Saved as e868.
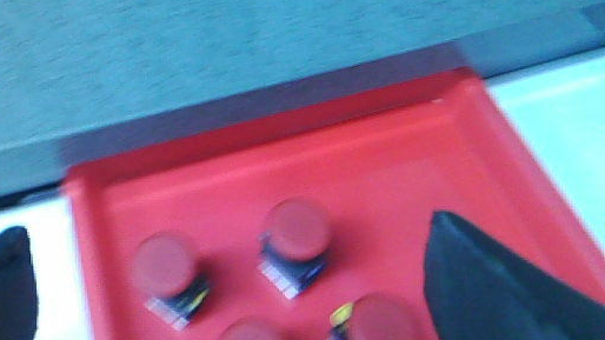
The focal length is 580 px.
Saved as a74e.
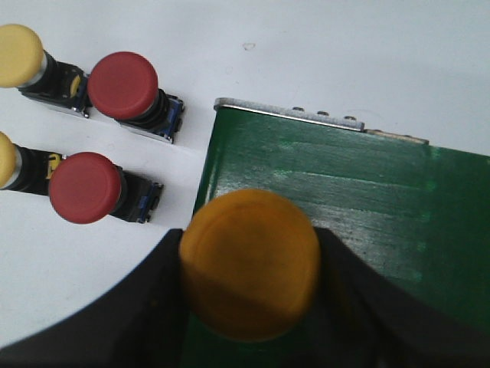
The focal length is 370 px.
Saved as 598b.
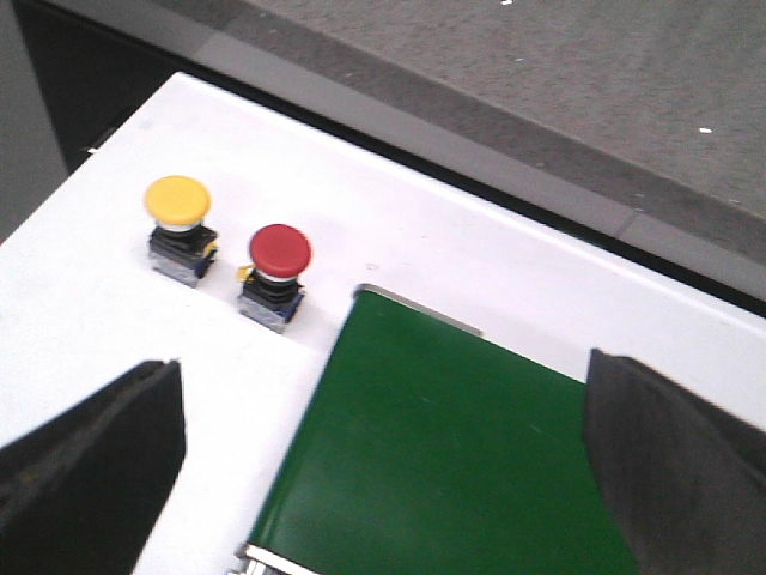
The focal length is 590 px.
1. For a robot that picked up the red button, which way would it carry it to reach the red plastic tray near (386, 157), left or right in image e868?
right
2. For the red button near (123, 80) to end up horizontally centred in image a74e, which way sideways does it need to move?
right
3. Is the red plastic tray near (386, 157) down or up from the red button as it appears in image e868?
up
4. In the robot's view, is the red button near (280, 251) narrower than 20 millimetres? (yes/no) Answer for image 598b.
no
